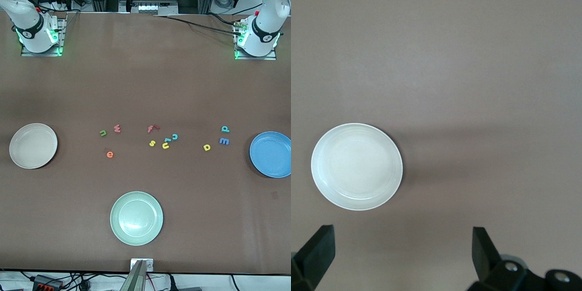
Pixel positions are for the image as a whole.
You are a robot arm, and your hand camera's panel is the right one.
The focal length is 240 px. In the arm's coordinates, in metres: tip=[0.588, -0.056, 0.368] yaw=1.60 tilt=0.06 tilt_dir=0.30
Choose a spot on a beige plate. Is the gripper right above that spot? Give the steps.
Beige plate: pixel (357, 166)
Where the gripper would land: (412, 145)
Offset right in the image ≈ -0.124 m
Offset up in the image ≈ -0.048 m
Image right, in the arm's axes = (cos(yaw), sin(yaw)) = (cos(1.60), sin(1.60)) = (-0.029, 1.000)
Image up, in the arm's axes = (-sin(yaw), cos(yaw)) = (-1.000, -0.029)
Move = offset right × image right + offset up × image up = -0.124 × (-0.029, 1.000) + (-0.048) × (-1.000, -0.029) = (0.052, -0.123) m
New position = tip + move = (0.588, -0.056) + (0.052, -0.123) = (0.640, -0.179) m
Distance to move = √(0.052² + (-0.123)²) = 0.134 m
Lined up (within 0.02 m)? 0.134 ≥ 0.02, so no
